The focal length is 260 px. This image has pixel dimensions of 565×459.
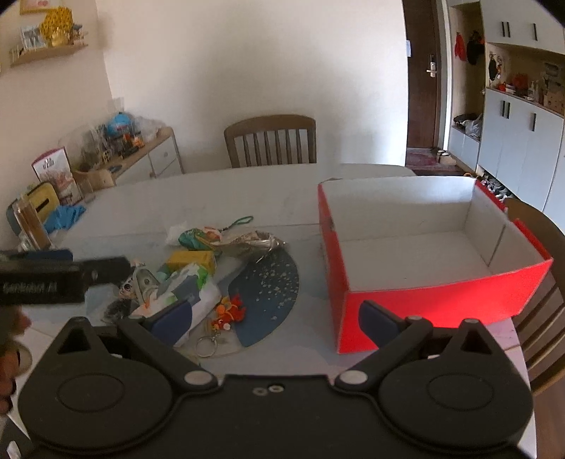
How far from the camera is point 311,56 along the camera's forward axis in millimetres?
1027

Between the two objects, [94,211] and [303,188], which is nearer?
[303,188]

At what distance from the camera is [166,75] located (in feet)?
3.576

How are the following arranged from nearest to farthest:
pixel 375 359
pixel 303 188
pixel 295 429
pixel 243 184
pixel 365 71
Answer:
pixel 295 429
pixel 375 359
pixel 303 188
pixel 243 184
pixel 365 71

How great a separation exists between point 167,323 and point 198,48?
1.389 metres

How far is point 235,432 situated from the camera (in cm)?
4.0

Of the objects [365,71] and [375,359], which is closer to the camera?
[375,359]

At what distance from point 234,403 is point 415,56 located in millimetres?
3216

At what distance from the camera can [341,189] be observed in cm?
36.5

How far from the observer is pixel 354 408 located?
0.046m

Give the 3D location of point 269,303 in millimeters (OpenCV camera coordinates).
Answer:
(-9, 82, 340)

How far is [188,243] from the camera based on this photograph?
0.413 meters

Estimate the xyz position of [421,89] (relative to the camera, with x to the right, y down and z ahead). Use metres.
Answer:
(1.613, -1.695, 2.261)

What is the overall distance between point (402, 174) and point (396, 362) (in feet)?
2.113

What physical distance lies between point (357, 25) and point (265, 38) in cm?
44.8

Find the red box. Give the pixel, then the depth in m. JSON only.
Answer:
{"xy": [424, 304], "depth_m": 0.206}

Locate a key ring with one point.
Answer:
(207,344)

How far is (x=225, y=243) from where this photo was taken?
38.7cm

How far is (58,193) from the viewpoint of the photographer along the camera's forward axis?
0.691 m
